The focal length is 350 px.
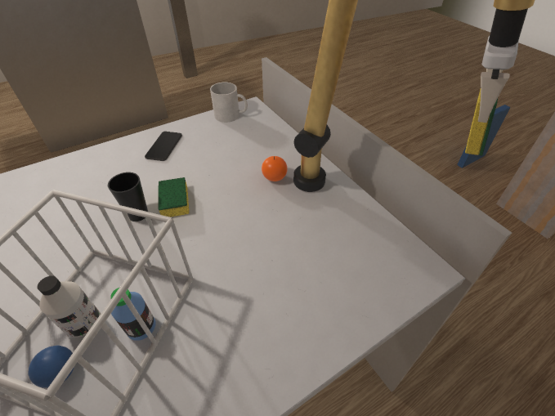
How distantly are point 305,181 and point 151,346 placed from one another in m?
0.53

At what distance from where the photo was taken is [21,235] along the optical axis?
34.29 inches

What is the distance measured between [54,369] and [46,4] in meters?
2.22

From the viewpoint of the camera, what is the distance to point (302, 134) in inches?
33.16

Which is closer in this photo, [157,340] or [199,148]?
[157,340]

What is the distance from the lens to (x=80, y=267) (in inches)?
31.20

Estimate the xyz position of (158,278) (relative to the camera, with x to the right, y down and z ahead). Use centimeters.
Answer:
(-26.3, 15.5, 78.2)

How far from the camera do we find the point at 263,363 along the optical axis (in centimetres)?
65.3

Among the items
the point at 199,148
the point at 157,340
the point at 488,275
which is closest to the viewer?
the point at 157,340

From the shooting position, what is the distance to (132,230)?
693 millimetres

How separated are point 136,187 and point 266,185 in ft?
1.11

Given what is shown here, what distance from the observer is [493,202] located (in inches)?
85.02

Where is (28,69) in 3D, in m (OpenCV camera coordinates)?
(-1.512, -0.847, 2.161)

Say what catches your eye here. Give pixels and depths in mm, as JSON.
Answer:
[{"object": "mug", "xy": [226, 102], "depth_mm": 1151}, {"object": "cup", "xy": [128, 196], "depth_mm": 824}, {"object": "bottle", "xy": [129, 319], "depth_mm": 627}]

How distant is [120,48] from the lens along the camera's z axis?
234.7 centimetres

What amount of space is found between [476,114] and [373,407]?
4.090 ft

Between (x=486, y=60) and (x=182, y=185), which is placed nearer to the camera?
(x=486, y=60)

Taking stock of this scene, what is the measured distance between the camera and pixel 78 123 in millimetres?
2515
